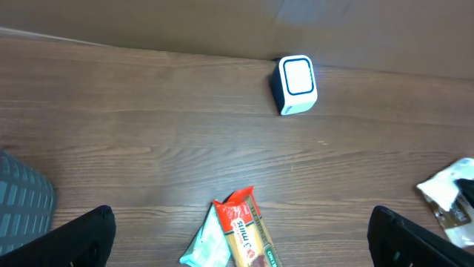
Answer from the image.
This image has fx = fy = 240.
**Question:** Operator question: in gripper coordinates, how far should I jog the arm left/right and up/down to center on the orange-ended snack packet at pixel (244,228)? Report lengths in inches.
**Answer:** The gripper should go 0.5 in right and 12.0 in down.

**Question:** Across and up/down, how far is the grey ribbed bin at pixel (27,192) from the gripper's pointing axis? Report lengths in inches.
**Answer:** To center the grey ribbed bin at pixel (27,192) on the tool axis, the gripper moves 12.0 in left and 6.0 in down.

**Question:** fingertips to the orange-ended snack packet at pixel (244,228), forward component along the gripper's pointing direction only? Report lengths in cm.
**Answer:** That'd be 27.3 cm.

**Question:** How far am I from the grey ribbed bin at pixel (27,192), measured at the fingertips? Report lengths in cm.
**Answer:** Around 39.4 cm, I'd say.

